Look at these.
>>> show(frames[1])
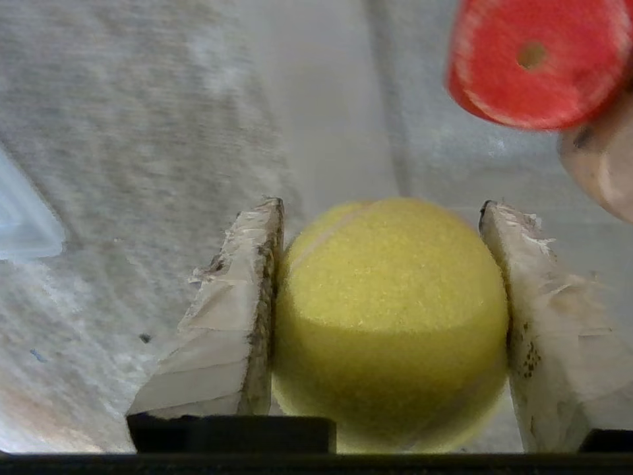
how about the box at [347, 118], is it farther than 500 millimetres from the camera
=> no
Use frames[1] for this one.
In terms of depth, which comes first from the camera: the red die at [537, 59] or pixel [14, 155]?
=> the red die at [537, 59]
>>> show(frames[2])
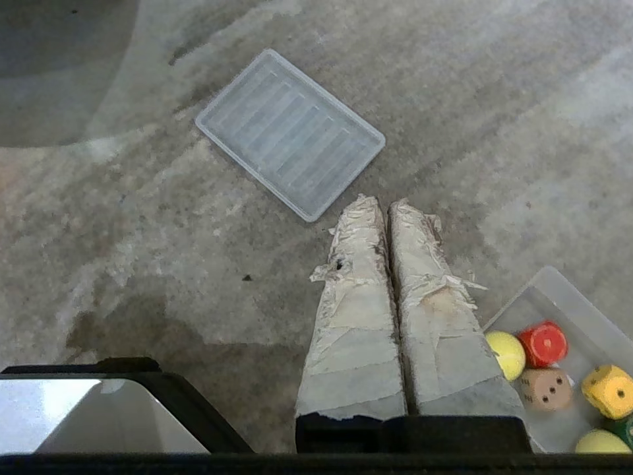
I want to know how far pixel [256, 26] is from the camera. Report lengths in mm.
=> 754 millimetres
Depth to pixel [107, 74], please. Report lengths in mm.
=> 771 millimetres
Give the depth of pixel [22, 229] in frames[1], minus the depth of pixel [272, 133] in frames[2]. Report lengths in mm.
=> -289 millimetres
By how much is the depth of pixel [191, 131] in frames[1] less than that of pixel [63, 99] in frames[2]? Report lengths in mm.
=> 511 millimetres
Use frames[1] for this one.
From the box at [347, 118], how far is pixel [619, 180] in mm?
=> 124 millimetres
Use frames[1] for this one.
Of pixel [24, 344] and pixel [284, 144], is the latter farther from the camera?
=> no
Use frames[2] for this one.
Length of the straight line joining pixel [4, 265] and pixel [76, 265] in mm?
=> 122 millimetres
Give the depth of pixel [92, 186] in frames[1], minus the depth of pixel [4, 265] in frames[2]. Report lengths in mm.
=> -382 millimetres
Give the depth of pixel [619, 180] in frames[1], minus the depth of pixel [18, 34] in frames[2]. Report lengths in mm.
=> -688 millimetres
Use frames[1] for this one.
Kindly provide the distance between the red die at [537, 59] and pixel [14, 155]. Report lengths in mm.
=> 376 millimetres
